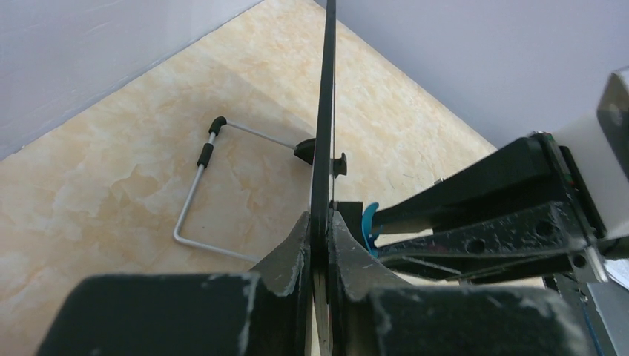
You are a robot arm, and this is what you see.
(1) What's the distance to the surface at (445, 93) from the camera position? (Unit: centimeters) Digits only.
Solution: 87.7
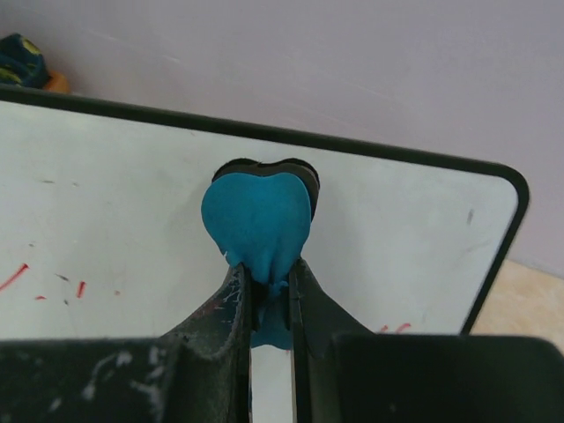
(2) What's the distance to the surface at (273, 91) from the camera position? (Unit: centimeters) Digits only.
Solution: 32.2
